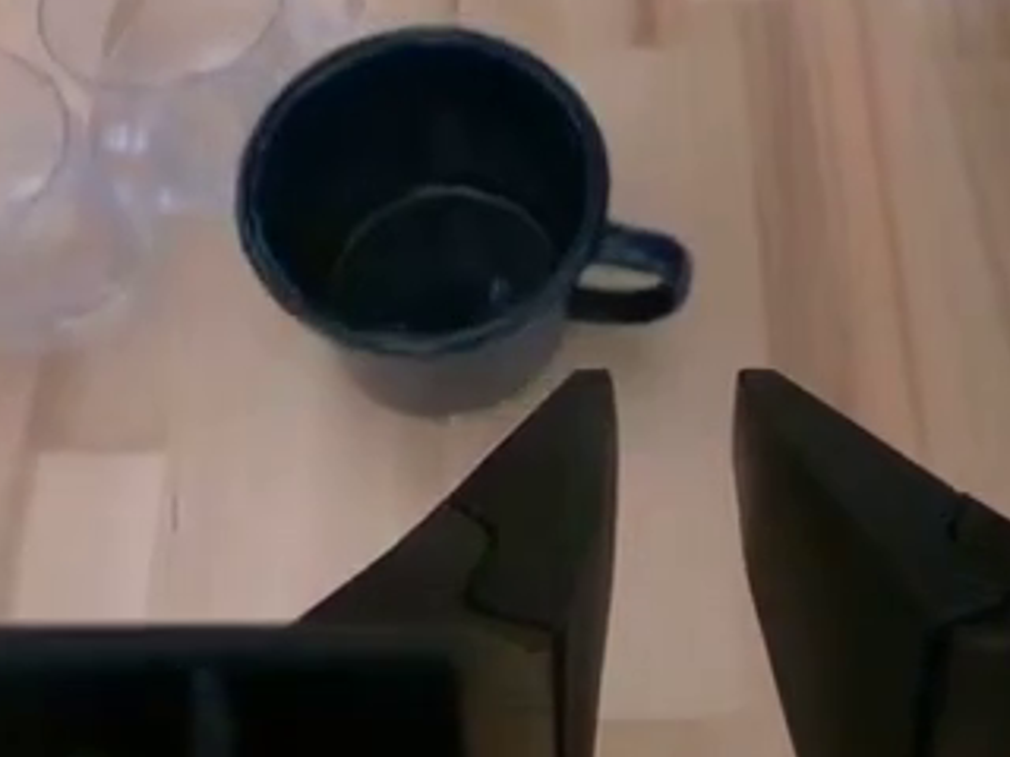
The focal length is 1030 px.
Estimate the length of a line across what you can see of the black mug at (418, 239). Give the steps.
True span ≈ 9.6 cm
Endpoints: (301, 321), (592, 120)
Span in the image = √((592 − 301)² + (321 − 120)²) = 354 px
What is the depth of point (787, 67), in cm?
41.0
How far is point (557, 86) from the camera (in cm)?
29.4
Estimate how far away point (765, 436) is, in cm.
9.4
